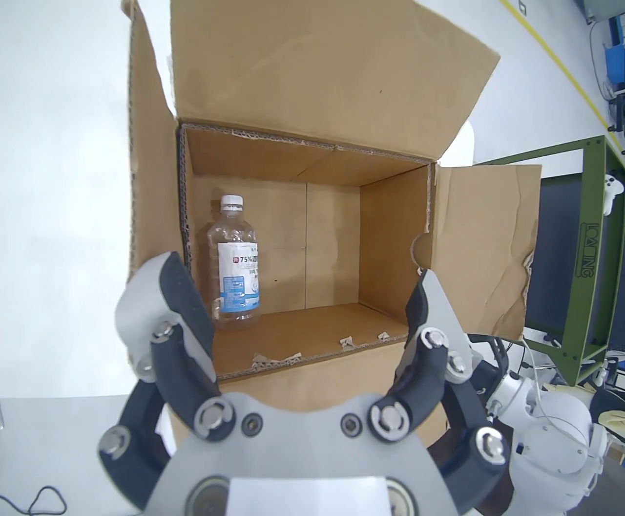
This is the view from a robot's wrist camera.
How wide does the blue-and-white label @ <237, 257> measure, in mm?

Somewhere near 49 mm.

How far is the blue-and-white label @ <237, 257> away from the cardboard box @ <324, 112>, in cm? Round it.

Around 19 cm.

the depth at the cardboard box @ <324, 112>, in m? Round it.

The cardboard box @ <324, 112> sits about 0.21 m away.

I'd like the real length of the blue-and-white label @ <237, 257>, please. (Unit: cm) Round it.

I'd put the blue-and-white label @ <237, 257> at 9 cm.

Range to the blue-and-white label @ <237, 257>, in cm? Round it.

The camera is 30 cm from the blue-and-white label @ <237, 257>.

